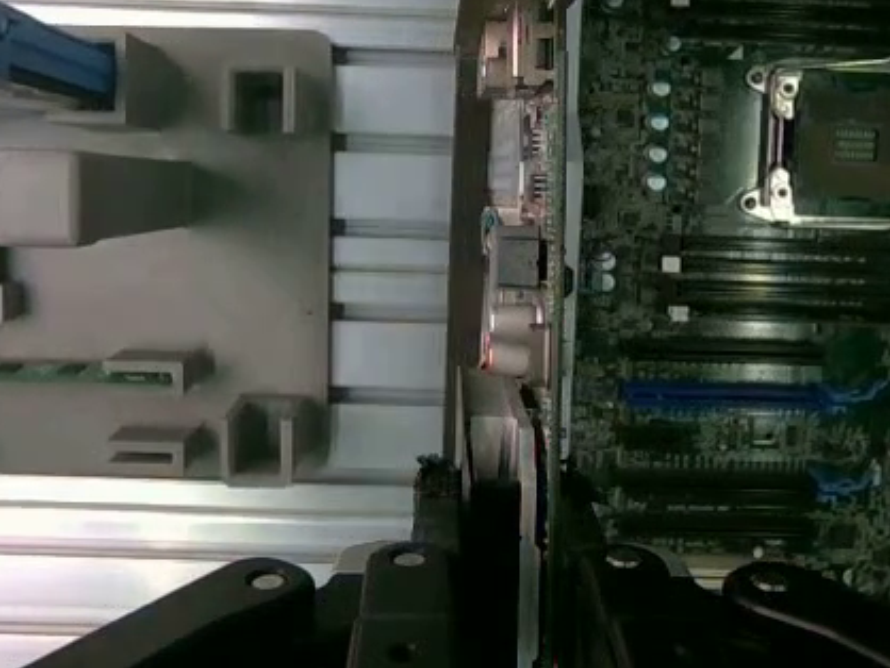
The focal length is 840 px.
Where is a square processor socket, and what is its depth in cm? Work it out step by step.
Pixel: (850, 135)
Edge pixels: (848, 67), (848, 226)
Apparent size = 226 - 67 = 159 px
Real size ~ 7.2 cm
Depth = focal length * real size / apparent size = 840 * 7.2 / 159 = 38.0 cm
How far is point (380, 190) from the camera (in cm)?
39.3
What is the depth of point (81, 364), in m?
0.378
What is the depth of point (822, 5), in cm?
37.1
